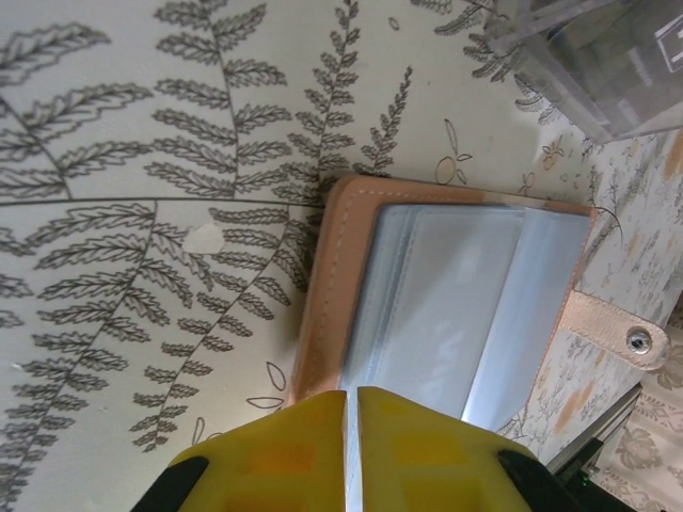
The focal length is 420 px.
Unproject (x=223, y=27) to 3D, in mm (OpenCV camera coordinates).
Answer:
(-19, -35, 63)

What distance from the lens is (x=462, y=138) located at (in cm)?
11.2

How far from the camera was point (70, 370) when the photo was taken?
0.065 m

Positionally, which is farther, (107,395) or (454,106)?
(454,106)

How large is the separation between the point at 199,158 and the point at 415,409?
5.9 centimetres

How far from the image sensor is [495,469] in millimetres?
58

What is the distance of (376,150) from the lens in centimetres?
9.3

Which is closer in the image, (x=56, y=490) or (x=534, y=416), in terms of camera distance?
(x=56, y=490)

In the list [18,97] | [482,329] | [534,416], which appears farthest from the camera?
[534,416]

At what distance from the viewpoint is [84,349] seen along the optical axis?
65 mm

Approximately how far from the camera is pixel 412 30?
0.288ft

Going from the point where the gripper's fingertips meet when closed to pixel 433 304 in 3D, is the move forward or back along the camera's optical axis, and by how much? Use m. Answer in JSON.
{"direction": "forward", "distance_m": 0.019}

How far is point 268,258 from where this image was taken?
0.083 meters

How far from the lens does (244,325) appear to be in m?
0.085

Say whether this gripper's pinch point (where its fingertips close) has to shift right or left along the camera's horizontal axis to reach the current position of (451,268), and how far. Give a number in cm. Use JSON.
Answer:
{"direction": "right", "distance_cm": 2.7}

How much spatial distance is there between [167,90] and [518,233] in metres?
0.109

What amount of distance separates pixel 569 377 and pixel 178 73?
1.018 feet

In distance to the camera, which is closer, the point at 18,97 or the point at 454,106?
the point at 18,97

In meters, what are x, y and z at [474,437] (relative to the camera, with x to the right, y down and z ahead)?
(0.021, 0.029, 0.067)

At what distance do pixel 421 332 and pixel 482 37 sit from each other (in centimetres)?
7.8

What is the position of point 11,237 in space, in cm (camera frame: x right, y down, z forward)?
(-4.4, -0.3, 5.4)

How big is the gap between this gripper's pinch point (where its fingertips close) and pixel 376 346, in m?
0.016

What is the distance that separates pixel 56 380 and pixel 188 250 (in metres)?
0.028

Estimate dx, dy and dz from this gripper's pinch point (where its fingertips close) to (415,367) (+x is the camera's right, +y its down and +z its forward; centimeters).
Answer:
(1.8, -0.3, 2.4)

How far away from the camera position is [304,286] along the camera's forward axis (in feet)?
0.302

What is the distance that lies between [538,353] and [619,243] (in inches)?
4.73

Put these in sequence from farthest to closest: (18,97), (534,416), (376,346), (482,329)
(534,416), (482,329), (376,346), (18,97)
